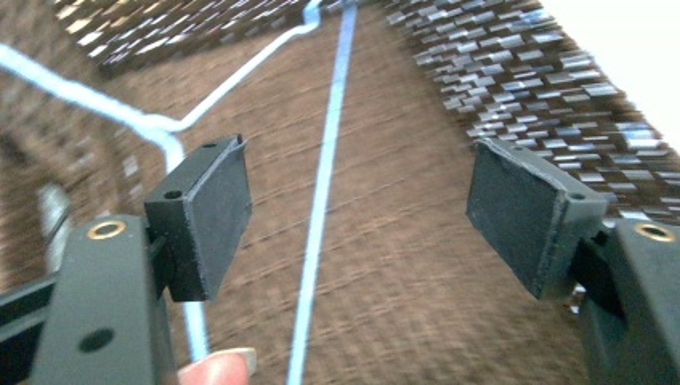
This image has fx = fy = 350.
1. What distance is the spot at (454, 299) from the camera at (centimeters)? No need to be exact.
~23 centimeters.
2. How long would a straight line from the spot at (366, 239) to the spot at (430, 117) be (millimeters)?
~118 millimeters.
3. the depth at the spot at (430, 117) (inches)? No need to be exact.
~11 inches.
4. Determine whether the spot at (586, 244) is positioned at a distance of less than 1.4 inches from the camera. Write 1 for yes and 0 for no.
0
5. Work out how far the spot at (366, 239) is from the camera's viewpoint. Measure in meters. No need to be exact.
~0.24 meters.
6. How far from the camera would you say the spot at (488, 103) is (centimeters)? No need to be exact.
~24 centimeters.
